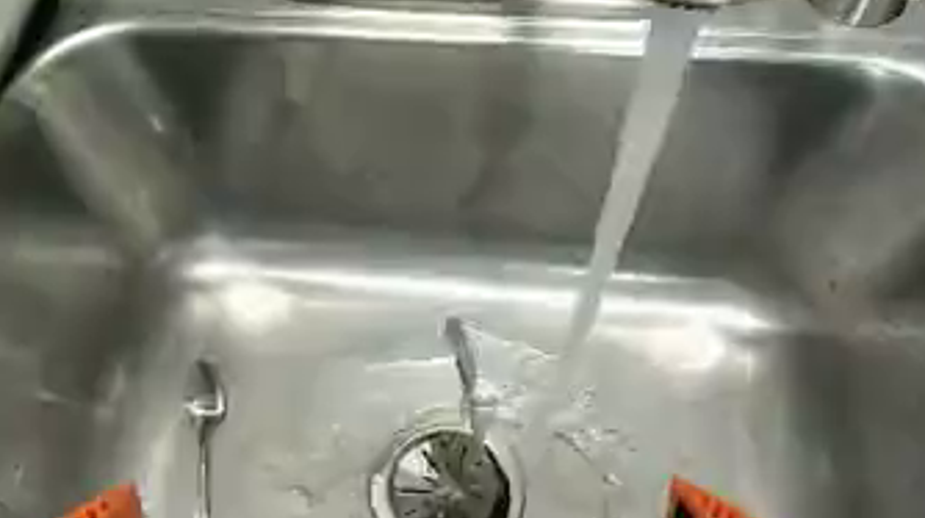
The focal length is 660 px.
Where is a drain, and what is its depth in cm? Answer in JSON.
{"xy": [444, 497], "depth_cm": 48.5}
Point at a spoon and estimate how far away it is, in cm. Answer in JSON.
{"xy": [203, 400], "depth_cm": 50.0}
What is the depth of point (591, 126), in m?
0.401
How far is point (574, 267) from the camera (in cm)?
50.1
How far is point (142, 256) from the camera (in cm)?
49.6
